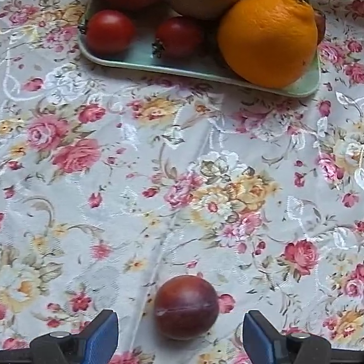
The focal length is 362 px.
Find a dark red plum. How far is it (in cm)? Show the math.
Pixel: (186, 313)
Opposite edges: (154, 307), (219, 307)
Apparent size = 219 - 154 = 65 px
True size ≈ 3.5 cm
Distance = focal length × true size / apparent size = 362 × 3.5 / 65 = 19.5 cm
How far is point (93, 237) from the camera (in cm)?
21.2
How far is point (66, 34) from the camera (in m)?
0.236
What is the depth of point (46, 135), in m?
0.219
